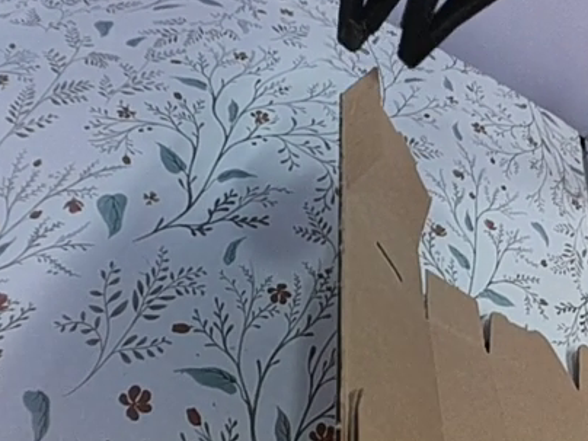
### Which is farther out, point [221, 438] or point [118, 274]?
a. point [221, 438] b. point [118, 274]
b.

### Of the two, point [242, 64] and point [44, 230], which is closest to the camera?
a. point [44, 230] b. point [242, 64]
a.

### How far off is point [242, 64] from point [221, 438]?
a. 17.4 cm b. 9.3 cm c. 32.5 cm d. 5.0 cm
c.

